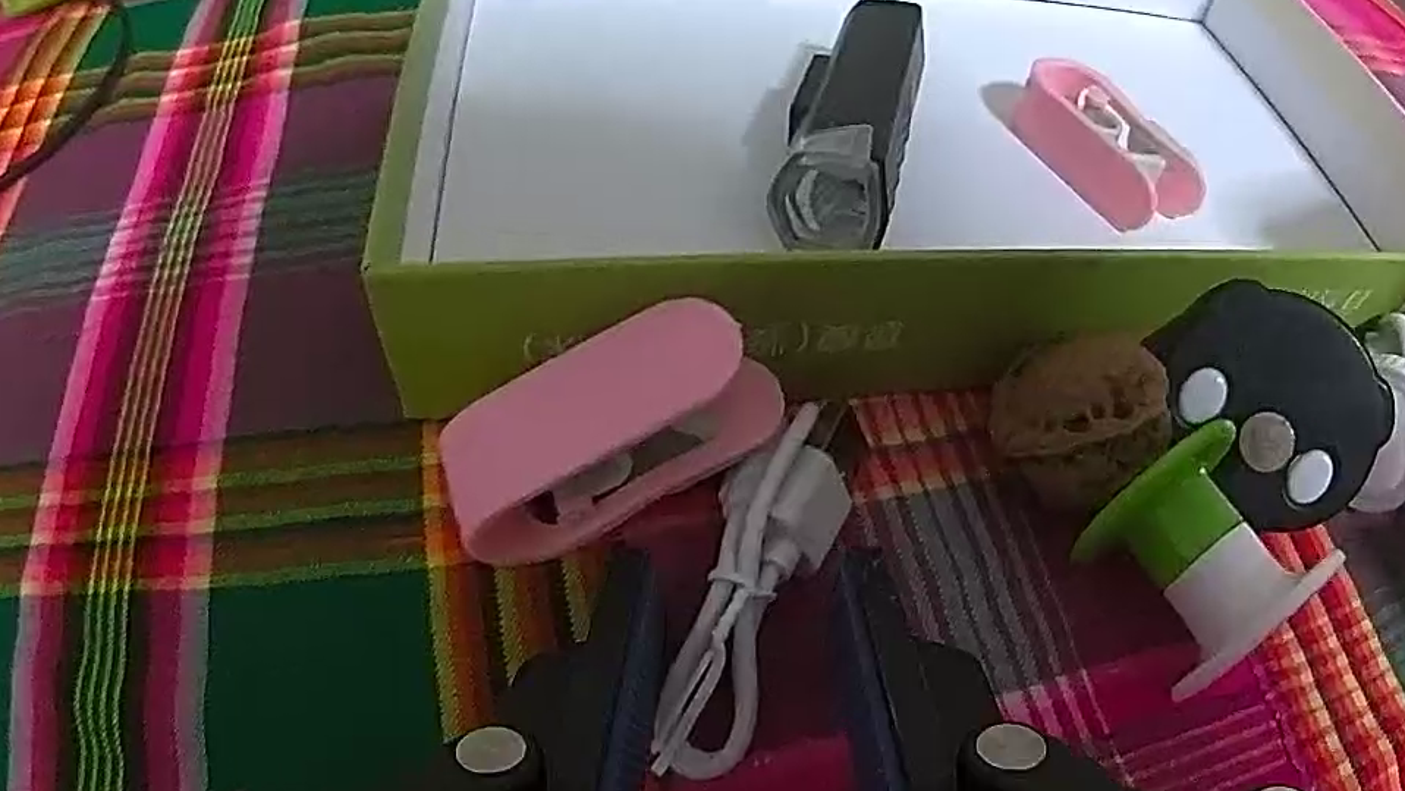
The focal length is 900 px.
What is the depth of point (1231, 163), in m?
0.218
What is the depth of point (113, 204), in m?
0.172
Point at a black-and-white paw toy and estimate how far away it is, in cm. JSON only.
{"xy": [1289, 399], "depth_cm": 14.0}
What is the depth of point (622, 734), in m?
0.084
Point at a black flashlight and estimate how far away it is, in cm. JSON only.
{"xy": [845, 128], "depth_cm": 16.0}
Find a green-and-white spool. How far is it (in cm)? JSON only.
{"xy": [1201, 553], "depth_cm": 11.7}
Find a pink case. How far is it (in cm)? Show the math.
Location: (607, 429)
Opposite edges: (454, 519), (745, 352)
Apparent size = sqrt((745 - 454)^2 + (519 - 352)^2) = 336 px
Real size: about 4.6 cm
Distance from the camera = focal length * real size / apparent size = 900 * 4.6 / 336 = 12.3 cm
